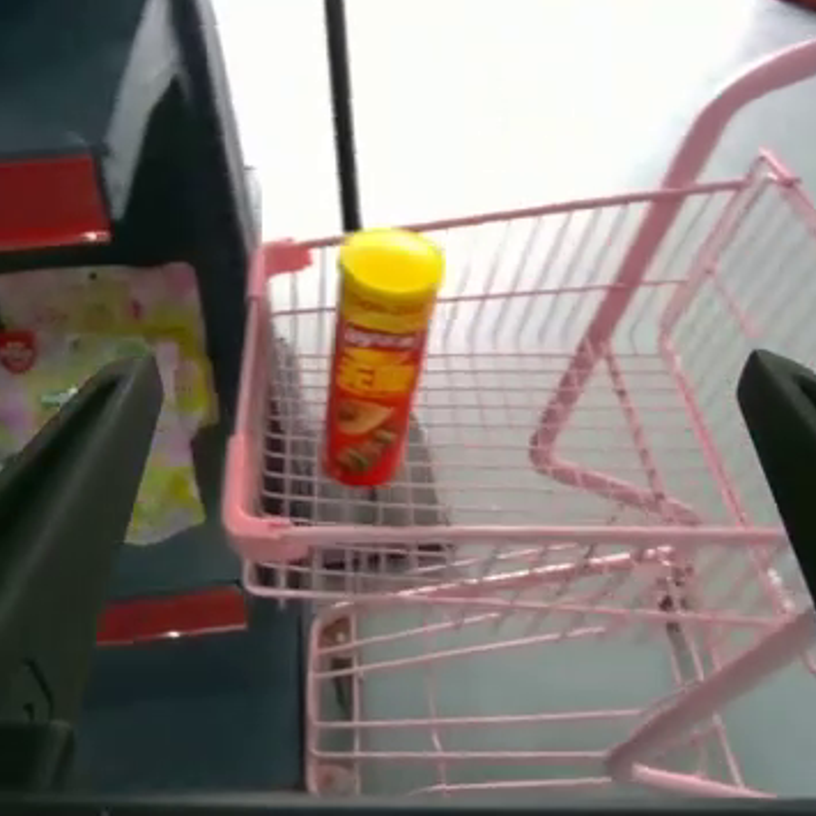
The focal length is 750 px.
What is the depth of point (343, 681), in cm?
104.5
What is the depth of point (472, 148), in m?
2.322
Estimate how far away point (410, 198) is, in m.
2.146
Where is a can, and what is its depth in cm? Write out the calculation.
Position in the image: (394, 263)
Edges: (334, 354), (421, 362)
Span in the image = √((421 - 334)² + (362 - 354)²) = 87 px
Actual span ≈ 6.1 cm
Depth = focal length × actual span / span in the image = 750 × 6.1 / 87 = 52.6 cm
